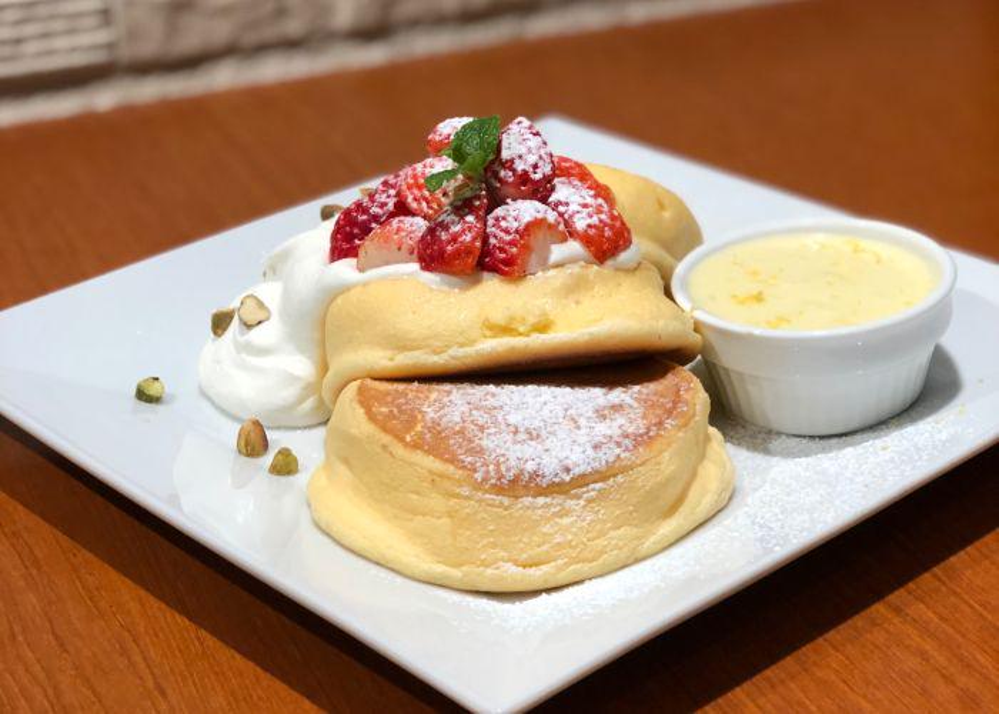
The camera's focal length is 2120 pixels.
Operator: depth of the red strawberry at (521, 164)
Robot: Approx. 61.0 cm
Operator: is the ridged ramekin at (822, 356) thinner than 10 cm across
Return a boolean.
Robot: True
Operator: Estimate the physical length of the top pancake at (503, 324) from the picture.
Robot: Approx. 10.2 cm
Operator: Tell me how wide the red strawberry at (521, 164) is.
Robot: Approx. 2.3 cm
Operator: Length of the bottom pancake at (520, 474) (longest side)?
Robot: Approx. 11.4 cm
